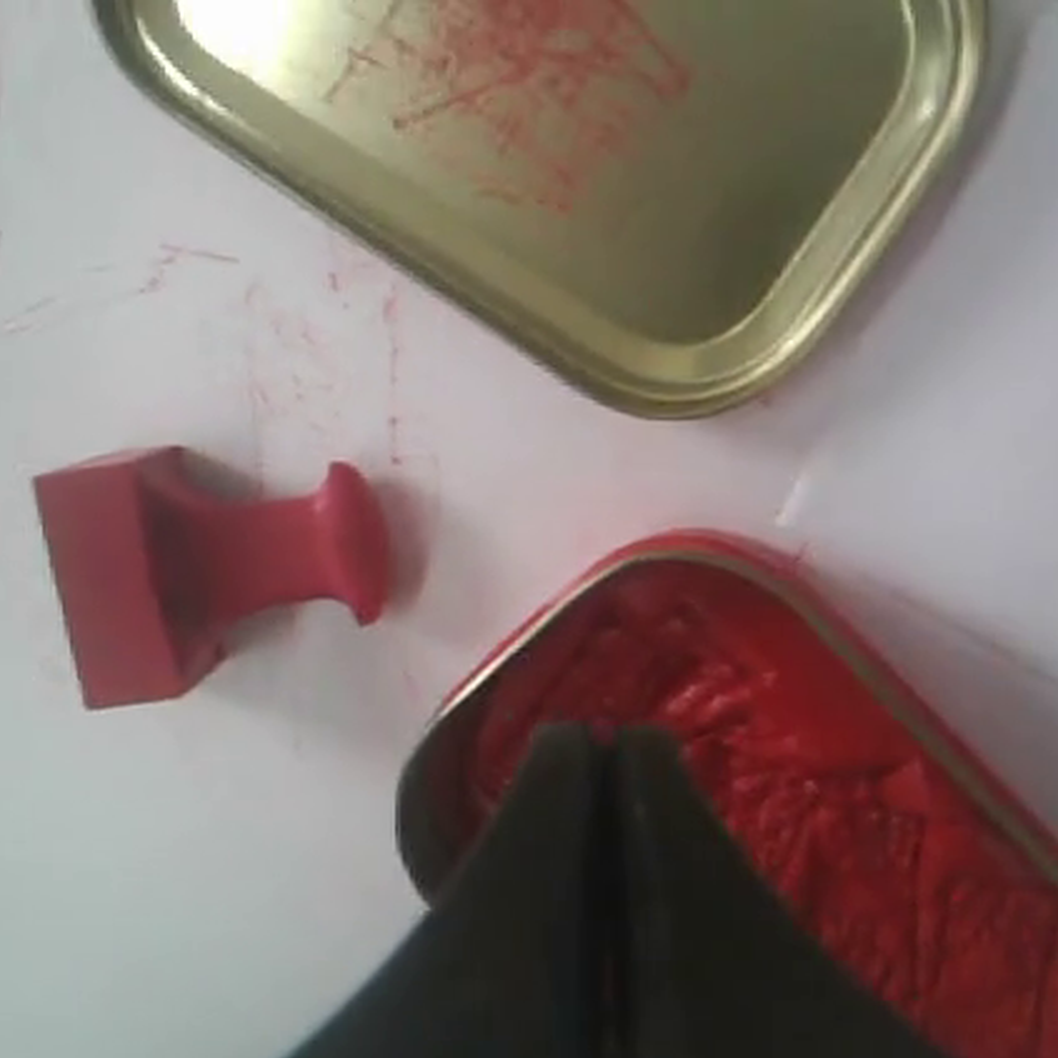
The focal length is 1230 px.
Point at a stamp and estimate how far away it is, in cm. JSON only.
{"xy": [193, 569], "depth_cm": 21.0}
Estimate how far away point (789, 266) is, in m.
0.192
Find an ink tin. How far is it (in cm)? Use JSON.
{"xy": [869, 829], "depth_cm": 20.1}
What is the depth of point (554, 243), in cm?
19.8
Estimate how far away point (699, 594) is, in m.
0.198
